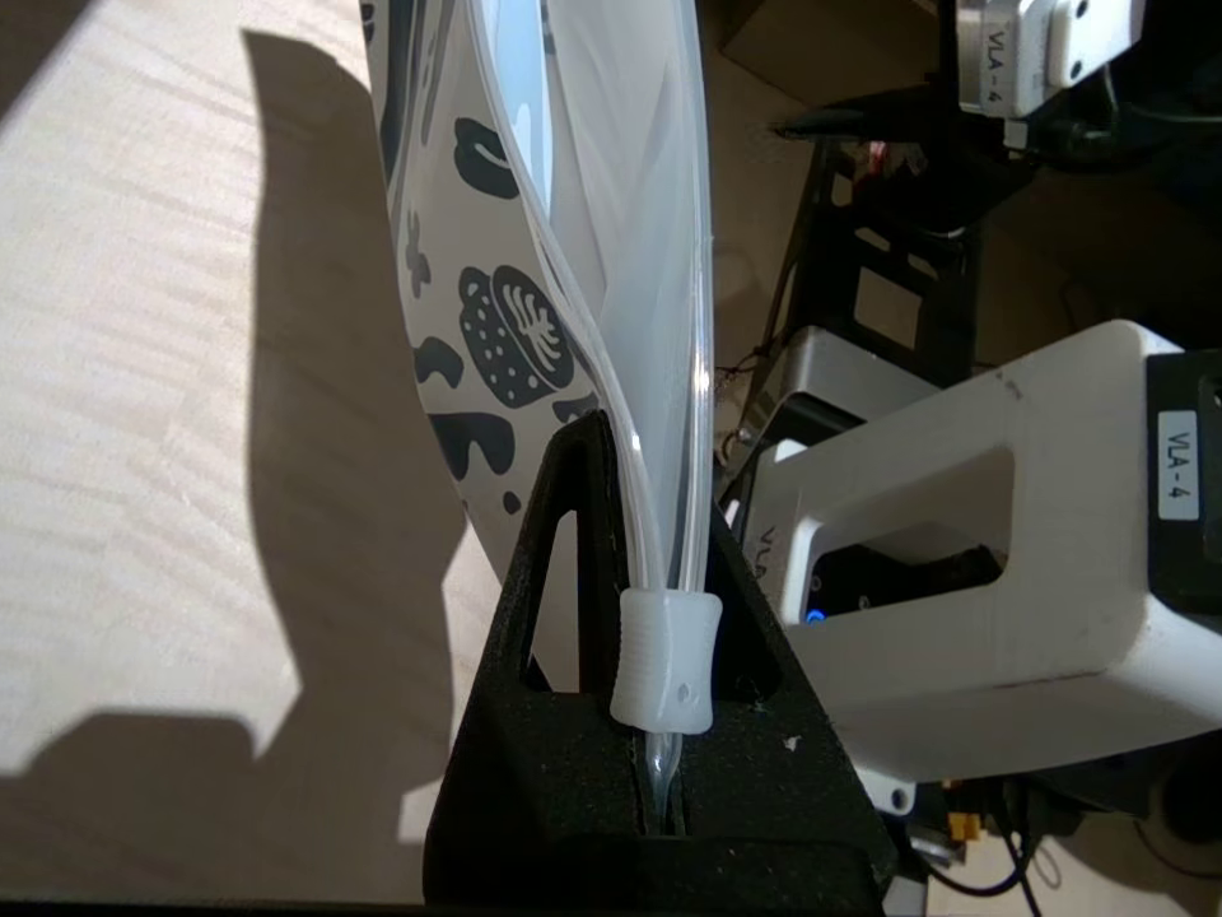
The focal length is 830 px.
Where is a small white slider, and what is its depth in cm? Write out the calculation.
Location: (666, 664)
Opposite edges: (659, 734), (671, 588)
Size in pixels = sqrt((671 - 659)^2 + (734 - 588)^2) = 146 px
Real size: about 1.4 cm
Distance from the camera = focal length * real size / size in pixels = 830 * 1.4 / 146 = 8.0 cm
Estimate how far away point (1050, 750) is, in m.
0.34
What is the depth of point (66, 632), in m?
0.21
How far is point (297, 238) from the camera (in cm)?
26.4
